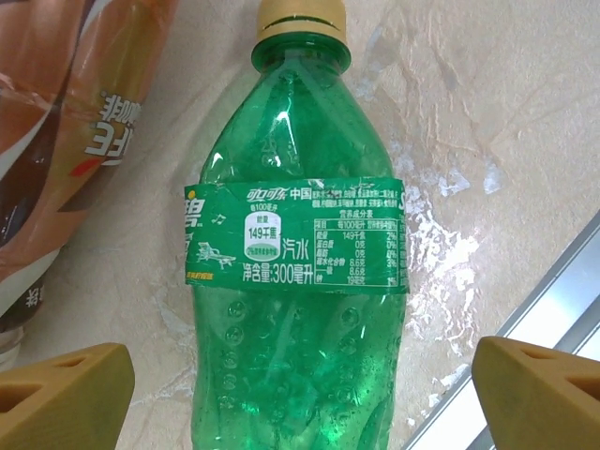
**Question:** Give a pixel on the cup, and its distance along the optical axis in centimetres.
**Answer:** Not visible.

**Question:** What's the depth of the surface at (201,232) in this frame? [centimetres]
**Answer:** 9.4

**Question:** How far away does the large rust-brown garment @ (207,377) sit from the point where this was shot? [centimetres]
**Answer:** Not visible.

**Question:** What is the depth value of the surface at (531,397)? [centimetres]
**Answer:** 7.0

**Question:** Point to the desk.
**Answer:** (487,112)

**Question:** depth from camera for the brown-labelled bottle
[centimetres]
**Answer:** 9.2

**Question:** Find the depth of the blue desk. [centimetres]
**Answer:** Not in frame.

